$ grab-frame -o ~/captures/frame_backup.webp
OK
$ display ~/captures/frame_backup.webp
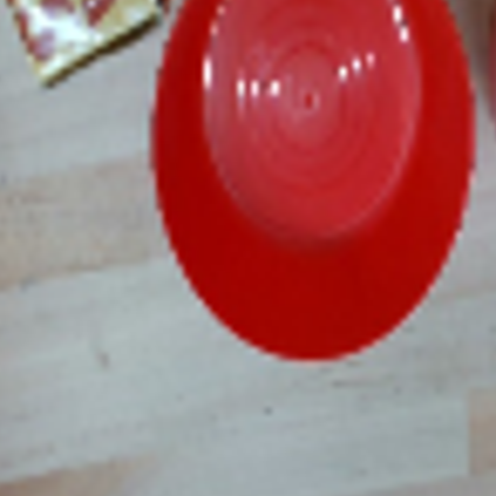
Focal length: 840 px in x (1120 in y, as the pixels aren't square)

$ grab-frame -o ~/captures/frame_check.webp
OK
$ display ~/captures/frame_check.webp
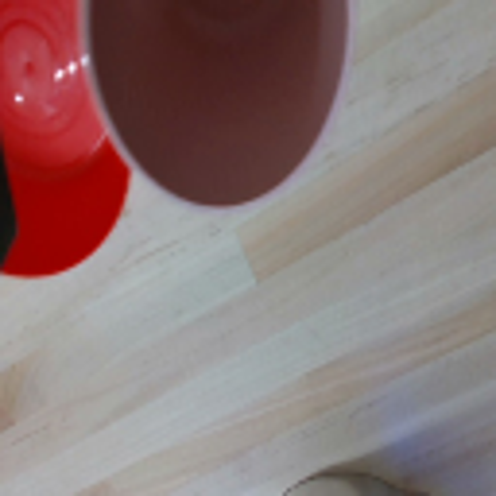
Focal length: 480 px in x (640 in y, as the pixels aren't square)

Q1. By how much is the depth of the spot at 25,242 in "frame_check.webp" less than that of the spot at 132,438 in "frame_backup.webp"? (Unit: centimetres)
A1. 14.7 cm.

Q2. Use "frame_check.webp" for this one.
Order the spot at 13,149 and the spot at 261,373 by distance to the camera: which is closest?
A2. The spot at 13,149.

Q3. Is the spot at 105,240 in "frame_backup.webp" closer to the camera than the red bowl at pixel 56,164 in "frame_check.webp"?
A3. No.

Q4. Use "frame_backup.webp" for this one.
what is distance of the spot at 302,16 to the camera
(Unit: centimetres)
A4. 33.8 cm.

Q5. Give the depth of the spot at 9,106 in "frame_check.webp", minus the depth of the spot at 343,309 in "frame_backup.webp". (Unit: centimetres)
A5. -8.6 cm.

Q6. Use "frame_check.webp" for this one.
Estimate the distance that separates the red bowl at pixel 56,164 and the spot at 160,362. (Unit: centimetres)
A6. 12.1 cm.

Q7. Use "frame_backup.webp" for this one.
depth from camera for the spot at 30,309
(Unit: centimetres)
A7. 37.3 cm.

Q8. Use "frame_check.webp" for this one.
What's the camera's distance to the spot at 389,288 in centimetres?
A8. 30.2 cm.

